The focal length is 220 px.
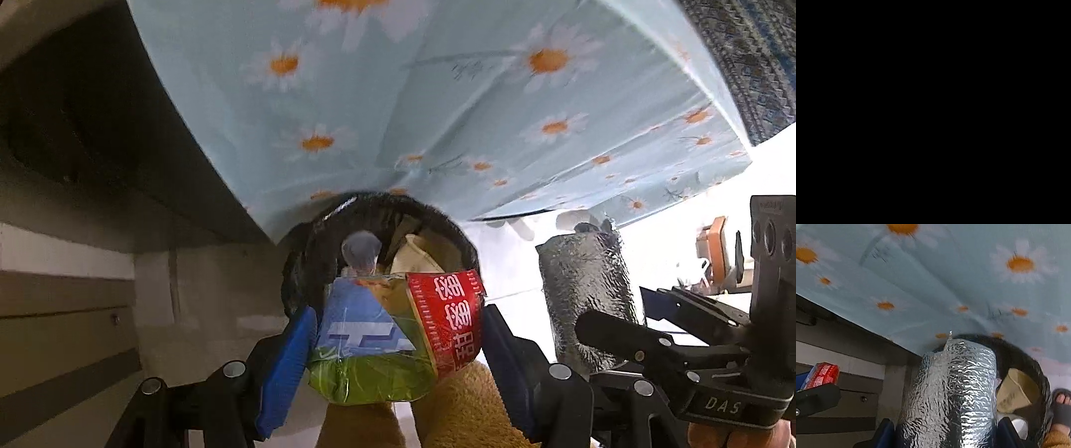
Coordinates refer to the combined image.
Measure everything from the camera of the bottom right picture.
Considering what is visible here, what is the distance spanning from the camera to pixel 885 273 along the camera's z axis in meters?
0.195

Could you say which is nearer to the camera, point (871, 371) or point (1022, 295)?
point (1022, 295)

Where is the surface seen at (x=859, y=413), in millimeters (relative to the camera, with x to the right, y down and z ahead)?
(-363, 359, 951)

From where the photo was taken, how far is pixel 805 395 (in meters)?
0.124

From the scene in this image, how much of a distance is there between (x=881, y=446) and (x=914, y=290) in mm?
166

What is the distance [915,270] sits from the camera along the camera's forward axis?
186mm

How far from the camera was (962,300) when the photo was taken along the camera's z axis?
230mm

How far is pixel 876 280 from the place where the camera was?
0.681 feet

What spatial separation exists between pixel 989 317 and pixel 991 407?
0.563 ft

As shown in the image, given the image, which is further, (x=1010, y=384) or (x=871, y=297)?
(x=1010, y=384)

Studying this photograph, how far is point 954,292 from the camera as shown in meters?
0.215

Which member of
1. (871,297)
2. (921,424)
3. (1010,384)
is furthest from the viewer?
(1010,384)

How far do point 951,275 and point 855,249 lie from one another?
0.278 ft

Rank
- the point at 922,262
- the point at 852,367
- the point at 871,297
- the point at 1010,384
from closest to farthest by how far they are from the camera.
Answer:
the point at 922,262 < the point at 871,297 < the point at 1010,384 < the point at 852,367

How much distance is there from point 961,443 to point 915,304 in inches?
7.67

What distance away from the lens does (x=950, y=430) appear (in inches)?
3.54

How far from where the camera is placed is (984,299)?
0.219 metres

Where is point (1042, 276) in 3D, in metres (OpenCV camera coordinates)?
(0.086, -0.051, 0.155)

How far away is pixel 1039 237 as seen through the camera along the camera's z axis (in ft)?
0.385

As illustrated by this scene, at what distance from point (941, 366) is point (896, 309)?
0.562 feet

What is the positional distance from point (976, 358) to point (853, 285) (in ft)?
0.538

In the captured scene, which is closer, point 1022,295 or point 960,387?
point 960,387

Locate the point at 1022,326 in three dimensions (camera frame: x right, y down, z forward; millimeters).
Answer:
(115, -15, 263)
